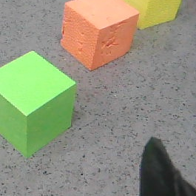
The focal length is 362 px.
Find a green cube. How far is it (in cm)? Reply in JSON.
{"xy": [29, 102], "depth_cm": 30.4}
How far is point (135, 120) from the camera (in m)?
0.379
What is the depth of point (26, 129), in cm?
30.6
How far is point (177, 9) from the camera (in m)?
0.497
